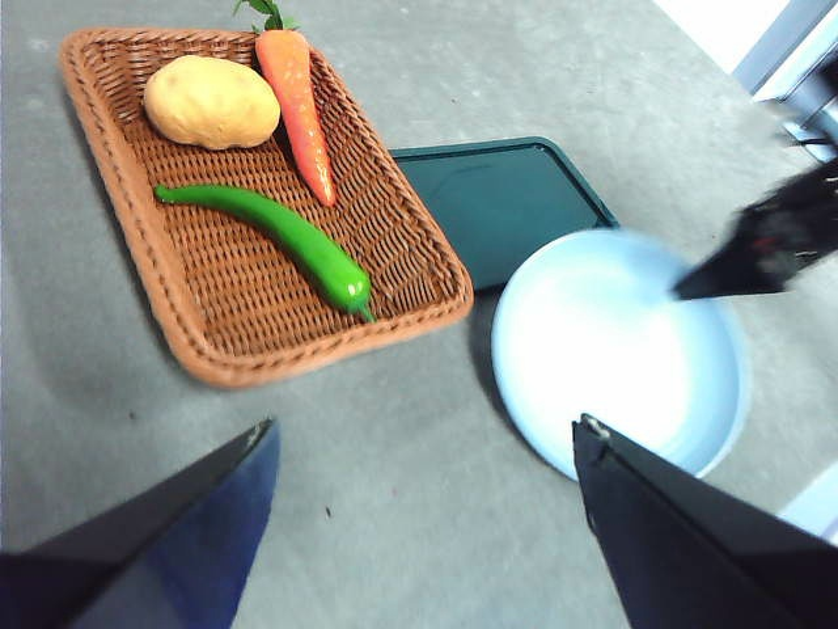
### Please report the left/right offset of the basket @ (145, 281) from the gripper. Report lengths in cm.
15.1 cm left to line up with the basket @ (145, 281).

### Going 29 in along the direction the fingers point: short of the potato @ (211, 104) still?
No.

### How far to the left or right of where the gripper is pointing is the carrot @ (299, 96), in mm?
Around 99 mm left.

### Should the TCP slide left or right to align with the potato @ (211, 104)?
Confirmed: left.

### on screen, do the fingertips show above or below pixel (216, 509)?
The fingertips appear above pixel (216, 509) in the shot.

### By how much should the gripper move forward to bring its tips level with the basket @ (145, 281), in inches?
7.5 in from the fingertips.

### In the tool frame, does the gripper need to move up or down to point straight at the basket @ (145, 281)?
In the tool frame, pointing straight at the basket @ (145, 281) requires the gripper to move down.

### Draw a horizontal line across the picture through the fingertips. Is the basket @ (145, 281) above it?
Yes.

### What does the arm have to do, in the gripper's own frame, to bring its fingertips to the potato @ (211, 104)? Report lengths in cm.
In the end effector's own frame, reaching the potato @ (211, 104) takes a move of 15.1 cm left, 6.4 cm up and 32.5 cm forward.

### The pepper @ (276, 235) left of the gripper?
Yes.

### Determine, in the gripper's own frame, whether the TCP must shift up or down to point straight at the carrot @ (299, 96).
In the gripper frame, the vertical direction toward the carrot @ (299, 96) is up.

